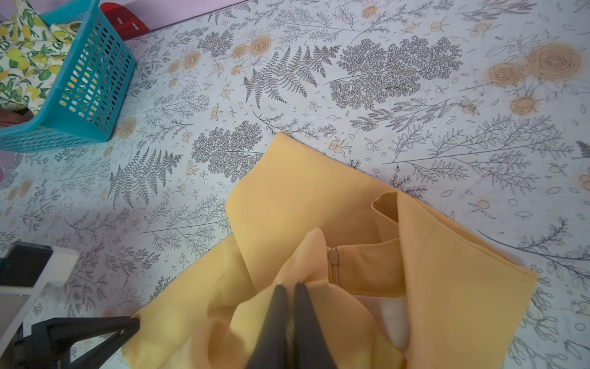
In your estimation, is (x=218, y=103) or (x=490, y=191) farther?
(x=218, y=103)

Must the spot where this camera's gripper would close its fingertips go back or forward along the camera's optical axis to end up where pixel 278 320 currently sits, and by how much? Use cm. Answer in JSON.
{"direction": "back", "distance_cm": 2.3}

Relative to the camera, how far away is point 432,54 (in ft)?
0.837

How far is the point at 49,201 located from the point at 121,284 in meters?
0.275

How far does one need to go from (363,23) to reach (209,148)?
28.6 cm

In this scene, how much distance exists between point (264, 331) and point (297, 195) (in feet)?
0.624

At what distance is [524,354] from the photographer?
6.29 inches

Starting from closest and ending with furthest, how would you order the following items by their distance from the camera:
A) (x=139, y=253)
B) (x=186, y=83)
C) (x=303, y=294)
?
(x=303, y=294) < (x=139, y=253) < (x=186, y=83)

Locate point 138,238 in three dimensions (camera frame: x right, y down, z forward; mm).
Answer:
(-228, 83, 309)

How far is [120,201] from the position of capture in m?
0.344

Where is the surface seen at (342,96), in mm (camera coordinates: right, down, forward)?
(68, -104, 276)

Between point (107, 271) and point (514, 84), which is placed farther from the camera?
point (107, 271)

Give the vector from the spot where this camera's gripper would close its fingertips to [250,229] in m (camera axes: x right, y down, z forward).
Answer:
(-0.048, 0.006, 0.155)

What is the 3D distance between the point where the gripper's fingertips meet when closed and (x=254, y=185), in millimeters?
188

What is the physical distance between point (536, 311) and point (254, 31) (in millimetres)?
477

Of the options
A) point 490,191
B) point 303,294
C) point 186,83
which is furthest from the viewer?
point 186,83

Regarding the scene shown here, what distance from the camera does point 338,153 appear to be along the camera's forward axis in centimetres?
25.4

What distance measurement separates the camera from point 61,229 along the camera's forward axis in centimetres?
36.6

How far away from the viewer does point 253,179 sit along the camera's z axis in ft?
0.901

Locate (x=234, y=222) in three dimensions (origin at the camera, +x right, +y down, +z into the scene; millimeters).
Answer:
(-70, 50, 258)

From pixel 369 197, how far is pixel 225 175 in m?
0.194

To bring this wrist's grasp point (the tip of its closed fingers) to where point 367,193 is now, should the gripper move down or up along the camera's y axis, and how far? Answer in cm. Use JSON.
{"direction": "up", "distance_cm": 3.6}

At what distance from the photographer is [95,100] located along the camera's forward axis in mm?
367

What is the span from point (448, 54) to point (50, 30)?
70.2 centimetres

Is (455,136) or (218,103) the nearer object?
(455,136)

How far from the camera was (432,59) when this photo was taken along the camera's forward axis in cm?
25.3

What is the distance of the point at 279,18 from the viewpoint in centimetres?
35.9
